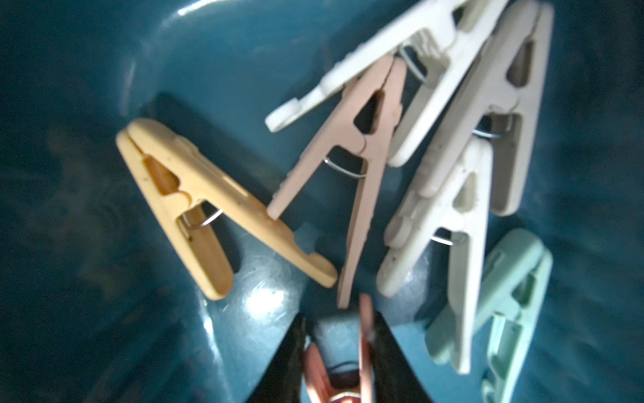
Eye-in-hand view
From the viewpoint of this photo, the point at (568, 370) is nine centimetres away.
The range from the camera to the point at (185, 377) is nine centimetres.
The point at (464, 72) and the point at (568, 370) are eleven centimetres apart.
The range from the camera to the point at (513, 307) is eight centimetres.
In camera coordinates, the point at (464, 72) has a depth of seven centimetres.
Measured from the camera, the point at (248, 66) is seven centimetres away.
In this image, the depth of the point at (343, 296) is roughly eight centimetres.
